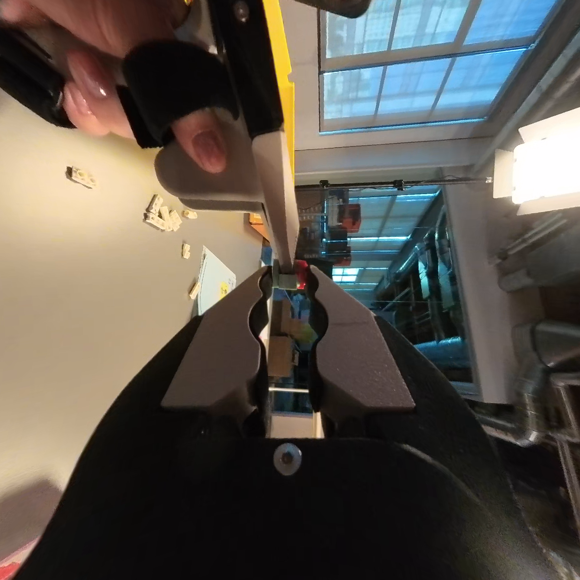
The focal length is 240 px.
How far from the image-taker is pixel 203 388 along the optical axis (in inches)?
2.69

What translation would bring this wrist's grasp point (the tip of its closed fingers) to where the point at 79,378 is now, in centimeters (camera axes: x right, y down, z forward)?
(-14.5, 7.4, 1.4)

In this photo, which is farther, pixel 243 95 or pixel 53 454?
pixel 53 454

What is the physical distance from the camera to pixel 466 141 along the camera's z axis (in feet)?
10.501

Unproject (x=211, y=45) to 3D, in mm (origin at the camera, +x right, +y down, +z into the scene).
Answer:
(-35, -107, 107)

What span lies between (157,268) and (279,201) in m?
0.184

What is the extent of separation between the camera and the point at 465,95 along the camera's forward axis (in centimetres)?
281.2

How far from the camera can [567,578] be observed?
1.859m

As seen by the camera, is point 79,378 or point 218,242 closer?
point 79,378

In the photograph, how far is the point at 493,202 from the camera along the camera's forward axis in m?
3.061

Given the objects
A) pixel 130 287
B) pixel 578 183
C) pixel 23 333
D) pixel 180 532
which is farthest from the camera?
pixel 578 183

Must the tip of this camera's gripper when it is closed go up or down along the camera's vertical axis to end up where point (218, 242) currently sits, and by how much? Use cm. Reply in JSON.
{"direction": "up", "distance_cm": 6.2}

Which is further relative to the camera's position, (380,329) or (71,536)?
(380,329)

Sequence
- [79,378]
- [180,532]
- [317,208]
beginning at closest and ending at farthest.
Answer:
[180,532] < [79,378] < [317,208]

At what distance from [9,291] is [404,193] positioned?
5.113m

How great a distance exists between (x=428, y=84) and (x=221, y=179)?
3.801 meters

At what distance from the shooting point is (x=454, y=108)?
295.8 cm

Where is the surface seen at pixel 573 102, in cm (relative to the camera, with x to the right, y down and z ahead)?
(239.3, -157.8, 205.2)

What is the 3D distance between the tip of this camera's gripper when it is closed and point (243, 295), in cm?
5.3

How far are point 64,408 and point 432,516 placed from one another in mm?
211

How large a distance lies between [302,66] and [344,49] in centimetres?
43.5

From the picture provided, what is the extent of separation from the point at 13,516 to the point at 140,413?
16.1cm

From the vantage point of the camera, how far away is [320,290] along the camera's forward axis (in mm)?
111

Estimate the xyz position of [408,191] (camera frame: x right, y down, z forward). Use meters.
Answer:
(2.105, -1.746, 4.309)

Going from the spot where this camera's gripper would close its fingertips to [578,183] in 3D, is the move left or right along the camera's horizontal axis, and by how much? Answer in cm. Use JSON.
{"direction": "right", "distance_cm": 90.1}

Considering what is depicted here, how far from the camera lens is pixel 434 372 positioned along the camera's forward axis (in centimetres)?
7.2

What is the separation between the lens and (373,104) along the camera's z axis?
2956 mm
